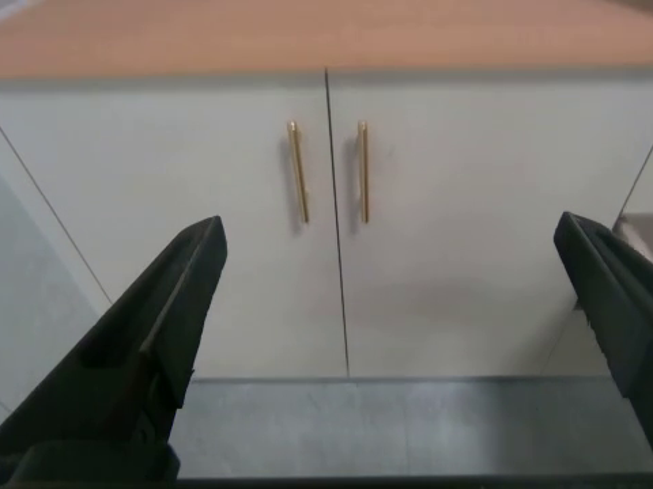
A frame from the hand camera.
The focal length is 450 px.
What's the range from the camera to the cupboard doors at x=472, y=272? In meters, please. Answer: About 0.708 m.
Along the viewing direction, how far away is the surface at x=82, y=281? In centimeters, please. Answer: 74.8 cm or so.
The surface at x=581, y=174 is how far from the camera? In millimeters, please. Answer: Maybe 569 mm.
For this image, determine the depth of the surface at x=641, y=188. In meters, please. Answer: The camera is 0.583 m from the surface at x=641, y=188.
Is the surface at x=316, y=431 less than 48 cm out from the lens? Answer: no
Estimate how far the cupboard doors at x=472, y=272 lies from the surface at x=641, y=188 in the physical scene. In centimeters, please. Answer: About 26.8 cm.
